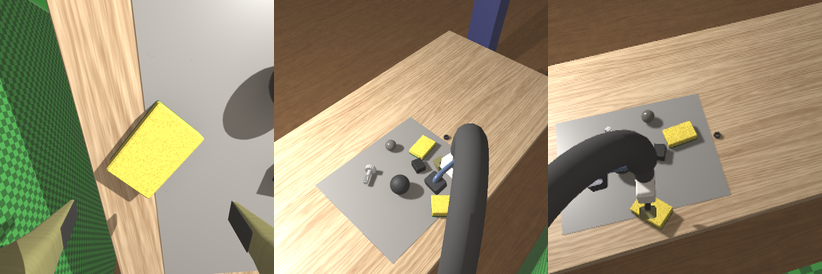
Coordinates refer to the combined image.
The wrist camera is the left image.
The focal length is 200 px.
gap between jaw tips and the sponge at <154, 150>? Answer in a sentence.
The gap between the jaw tips and the sponge at <154, 150> is about 8.9 centimetres.
